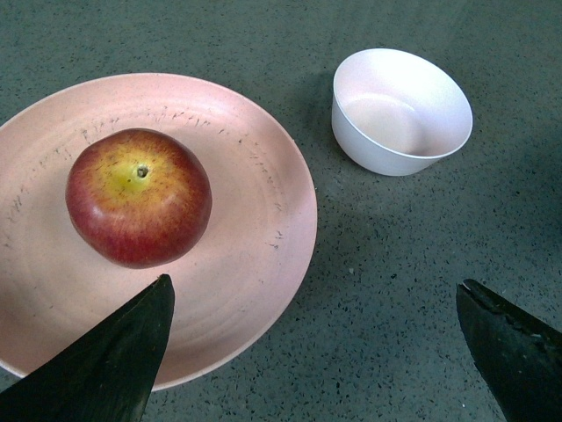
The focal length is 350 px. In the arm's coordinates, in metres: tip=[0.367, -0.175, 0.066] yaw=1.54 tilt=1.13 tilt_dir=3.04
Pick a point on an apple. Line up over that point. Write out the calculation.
Apple: pixel (139, 200)
Spot straight below the gripper: (258, 374)
Error right in the picture ≈ -0.071 m
Error up in the picture ≈ 0.064 m
Picture right, in the arm's axes = (cos(yaw), sin(yaw)) = (cos(1.54), sin(1.54)) = (0.031, 1.000)
Picture up, in the arm's axes = (-sin(yaw), cos(yaw)) = (-1.000, 0.031)
Move = error right × picture right + error up × picture up = -0.071 × (0.031, 1.000) + 0.064 × (-1.000, 0.031) = (-0.066, -0.069) m
Target = tip + move = (0.367, -0.175) + (-0.066, -0.069) = (0.301, -0.244) m
Distance to move = √((-0.066)² + (-0.069)²) = 0.095 m
Lined up before moving (within 0.02 m)? 0.095 ≥ 0.02, so no
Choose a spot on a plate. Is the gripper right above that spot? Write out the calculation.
Plate: pixel (241, 276)
Spot straight below the gripper: (258, 374)
Error right in the picture ≈ -0.015 m
Error up in the picture ≈ 0.060 m
Picture right, in the arm's axes = (cos(yaw), sin(yaw)) = (cos(1.54), sin(1.54)) = (0.031, 1.000)
Picture up, in the arm's axes = (-sin(yaw), cos(yaw)) = (-1.000, 0.031)
Move = error right × picture right + error up × picture up = -0.015 × (0.031, 1.000) + 0.060 × (-1.000, 0.031) = (-0.060, -0.013) m
Target = tip + move = (0.367, -0.175) + (-0.060, -0.013) = (0.307, -0.188) m
Distance to move = √((-0.060)² + (-0.013)²) = 0.061 m
Lined up (within 0.02 m)? 0.061 ≥ 0.02, so no
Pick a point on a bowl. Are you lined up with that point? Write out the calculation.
Bowl: pixel (402, 116)
Spot straight below the gripper: (258, 374)
Error right in the picture ≈ 0.125 m
Error up in the picture ≈ 0.228 m
Picture right, in the arm's axes = (cos(yaw), sin(yaw)) = (cos(1.54), sin(1.54)) = (0.031, 1.000)
Picture up, in the arm's axes = (-sin(yaw), cos(yaw)) = (-1.000, 0.031)
Move = error right × picture right + error up × picture up = 0.125 × (0.031, 1.000) + 0.228 × (-1.000, 0.031) = (-0.224, 0.132) m
Target = tip + move = (0.367, -0.175) + (-0.224, 0.132) = (0.143, -0.043) m
Distance to move = √((-0.224)² + 0.132²) = 0.260 m
Lined up (within 0.02 m)? 0.260 ≥ 0.02, so no
